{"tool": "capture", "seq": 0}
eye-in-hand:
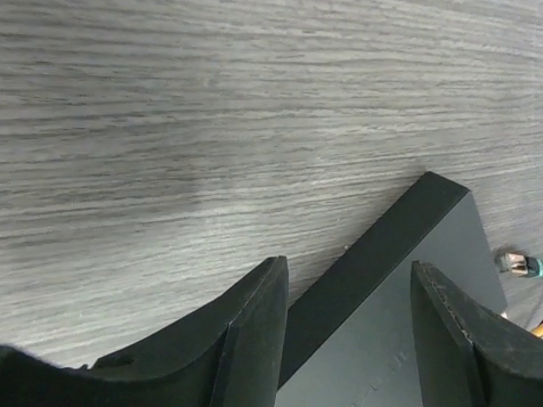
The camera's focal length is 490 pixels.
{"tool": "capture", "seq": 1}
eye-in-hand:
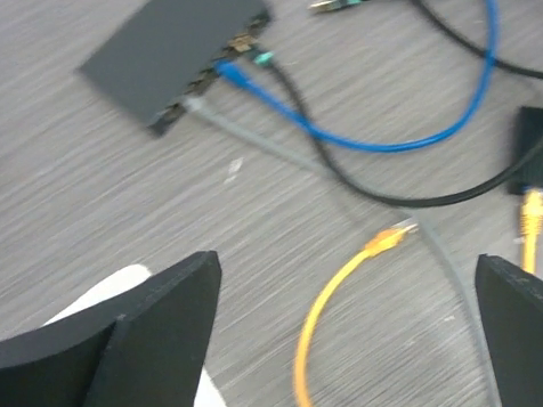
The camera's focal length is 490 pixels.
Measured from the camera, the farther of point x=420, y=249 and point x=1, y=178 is point x=1, y=178.
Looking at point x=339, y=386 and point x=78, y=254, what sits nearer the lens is point x=339, y=386.
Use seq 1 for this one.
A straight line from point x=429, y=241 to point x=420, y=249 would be 1.0 cm long.
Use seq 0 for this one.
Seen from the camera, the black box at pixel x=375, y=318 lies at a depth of 19.8 cm.
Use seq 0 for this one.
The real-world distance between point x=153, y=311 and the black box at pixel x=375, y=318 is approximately 8.6 cm.
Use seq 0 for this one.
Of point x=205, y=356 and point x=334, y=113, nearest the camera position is point x=205, y=356.
